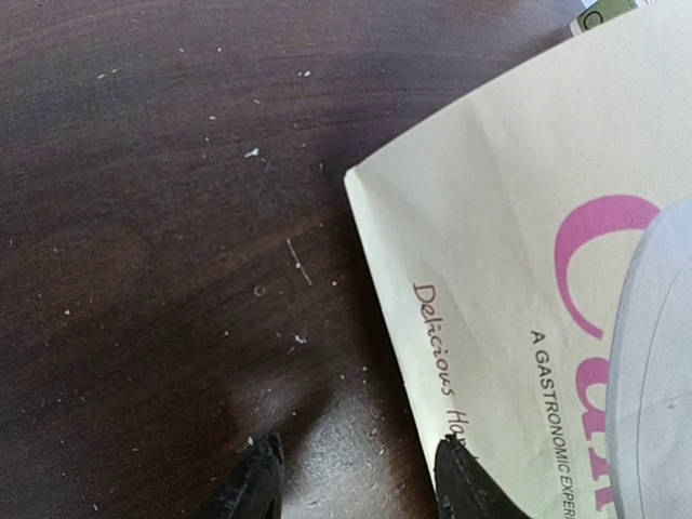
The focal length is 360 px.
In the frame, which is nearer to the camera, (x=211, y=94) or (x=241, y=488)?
(x=241, y=488)

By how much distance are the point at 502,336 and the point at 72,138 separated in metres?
0.149

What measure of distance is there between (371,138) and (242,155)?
0.058m

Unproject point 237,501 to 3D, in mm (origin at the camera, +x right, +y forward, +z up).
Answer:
(-24, 61, -47)

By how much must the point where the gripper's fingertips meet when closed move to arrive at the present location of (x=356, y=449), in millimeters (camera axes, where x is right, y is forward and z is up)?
(-1, 35, -16)

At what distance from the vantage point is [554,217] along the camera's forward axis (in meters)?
0.068

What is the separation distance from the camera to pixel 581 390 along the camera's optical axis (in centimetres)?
7.0

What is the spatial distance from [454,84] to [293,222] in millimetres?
132

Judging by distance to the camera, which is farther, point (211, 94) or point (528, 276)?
point (211, 94)

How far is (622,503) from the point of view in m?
0.064

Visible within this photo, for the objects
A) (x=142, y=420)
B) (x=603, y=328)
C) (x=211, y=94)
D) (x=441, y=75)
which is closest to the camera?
(x=603, y=328)

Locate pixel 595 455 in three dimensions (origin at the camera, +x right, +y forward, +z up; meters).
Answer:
(0.059, 0.068, -0.046)

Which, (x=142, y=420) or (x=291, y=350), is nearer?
(x=142, y=420)

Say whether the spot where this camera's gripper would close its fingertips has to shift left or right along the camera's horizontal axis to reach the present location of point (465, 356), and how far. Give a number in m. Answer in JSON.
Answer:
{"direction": "right", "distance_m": 0.029}

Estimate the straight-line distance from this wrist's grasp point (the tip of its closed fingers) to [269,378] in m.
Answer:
0.042

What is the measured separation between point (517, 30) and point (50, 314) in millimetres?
359

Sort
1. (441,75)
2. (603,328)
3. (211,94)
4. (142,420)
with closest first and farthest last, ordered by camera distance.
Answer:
(603,328) < (142,420) < (211,94) < (441,75)

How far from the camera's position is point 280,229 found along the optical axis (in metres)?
0.127

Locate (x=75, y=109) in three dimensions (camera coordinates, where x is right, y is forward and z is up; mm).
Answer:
(-101, 95, 58)

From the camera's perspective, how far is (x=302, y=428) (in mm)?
120

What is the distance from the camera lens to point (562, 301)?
0.070 metres

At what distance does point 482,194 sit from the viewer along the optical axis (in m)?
0.080

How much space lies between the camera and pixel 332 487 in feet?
0.397

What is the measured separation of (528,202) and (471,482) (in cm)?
6.2

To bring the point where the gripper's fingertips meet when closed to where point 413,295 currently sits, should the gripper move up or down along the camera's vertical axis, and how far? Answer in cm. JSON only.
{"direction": "up", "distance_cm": 4.5}

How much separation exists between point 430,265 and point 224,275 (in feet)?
0.219

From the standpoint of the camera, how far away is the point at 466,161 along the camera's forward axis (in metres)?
0.081
